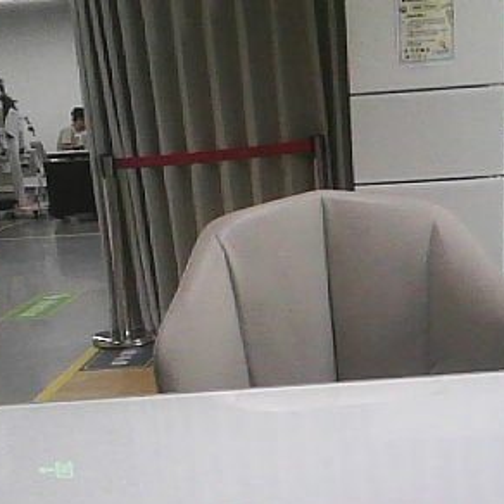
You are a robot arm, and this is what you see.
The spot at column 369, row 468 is 0 millimeters above the tabletop.
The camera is 274 millimeters above the tabletop.
